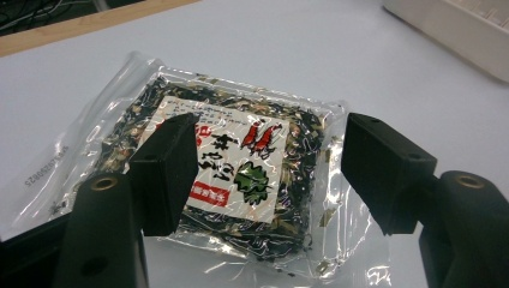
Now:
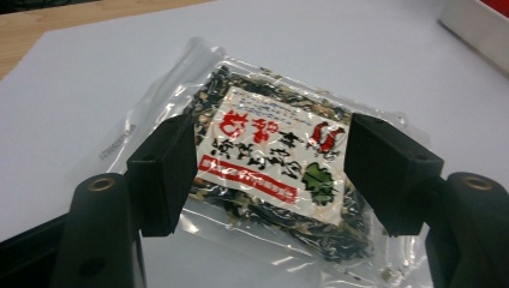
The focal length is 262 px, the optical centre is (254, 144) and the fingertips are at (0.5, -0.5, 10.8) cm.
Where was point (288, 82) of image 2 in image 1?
[225, 84]
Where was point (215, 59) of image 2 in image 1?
[150, 71]
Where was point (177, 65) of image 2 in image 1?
[111, 81]
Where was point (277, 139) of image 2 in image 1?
[210, 143]
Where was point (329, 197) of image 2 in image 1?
[263, 195]
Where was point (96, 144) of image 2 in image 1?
[20, 171]
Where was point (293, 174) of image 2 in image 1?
[225, 176]
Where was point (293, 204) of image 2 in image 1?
[224, 207]
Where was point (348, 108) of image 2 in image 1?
[287, 103]
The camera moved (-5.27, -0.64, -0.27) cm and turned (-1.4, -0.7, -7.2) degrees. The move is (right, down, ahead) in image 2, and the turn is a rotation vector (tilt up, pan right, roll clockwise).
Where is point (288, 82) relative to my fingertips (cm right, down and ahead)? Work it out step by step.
Same point in image 1: (225, 84)
Lens distortion: small
Without the rotation = (225, 84) rotated by (1.4, 0.7, 7.2) degrees = (236, 74)
Parallax in x = 236 - 288 = -52 px
Pixels from centre = 236 - 254 = -18 px
Depth = (focal length * move right - pixels from centre * move ahead) / parallax = (262 * (-5.27) - (-18) * (-0.27)) / (-52) = (-1380.74 - 4.86) / (-52) = -1385.6 / (-52) = 26.6 cm
Right of the camera = (x - centre x) * depth / focal length = (288 - 254) * 26.6 / 262 = 3.5 cm
Down from the camera = (y - centre y) * depth / focal length = (82 - 144) * 26.6 / 262 = -6.3 cm
Offset = (right, down, depth) - fingertips = (3.5, -6.3, 26.6) - (0.5, -0.5, 10.8) = (3.0, -5.8, 15.8) cm
Between the fingers? no
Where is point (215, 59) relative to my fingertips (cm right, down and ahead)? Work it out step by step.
Same point in image 1: (150, 71)
Lens distortion: small
Without the rotation = (150, 71) rotated by (1.4, 0.7, 7.2) degrees = (163, 52)
Parallax in x = 163 - 215 = -52 px
Pixels from centre = 163 - 254 = -91 px
Depth = (focal length * move right - pixels from centre * move ahead) / parallax = (262 * (-5.27) - (-91) * (-0.27)) / (-52) = (-1380.74 - 24.57) / (-52) = -1405.31 / (-52) = 27.0 cm
Right of the camera = (x - centre x) * depth / focal length = (215 - 254) * 27.0 / 262 = -4.0 cm
Down from the camera = (y - centre y) * depth / focal length = (59 - 144) * 27.0 / 262 = -8.8 cm
Offset = (right, down, depth) - fingertips = (-4.0, -8.8, 27.0) - (0.5, -0.5, 10.8) = (-4.5, -8.3, 16.2) cm
Between the fingers? no
